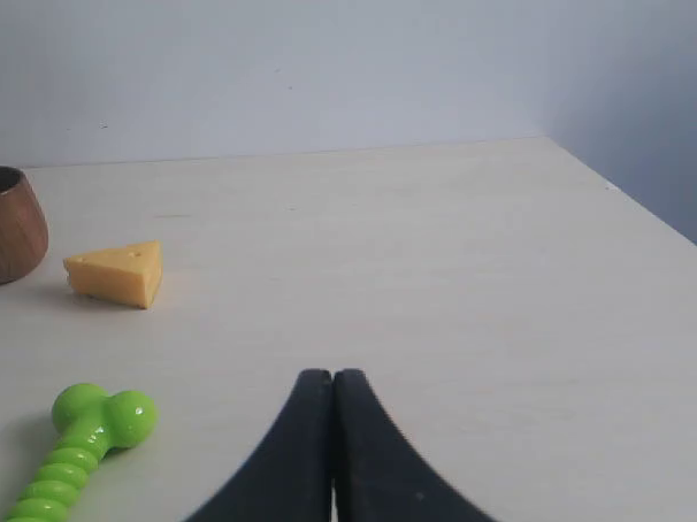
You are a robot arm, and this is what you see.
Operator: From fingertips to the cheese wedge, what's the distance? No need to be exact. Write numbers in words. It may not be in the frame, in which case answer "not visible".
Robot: thirteen inches
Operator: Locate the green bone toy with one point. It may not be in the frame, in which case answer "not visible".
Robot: (x=70, y=454)
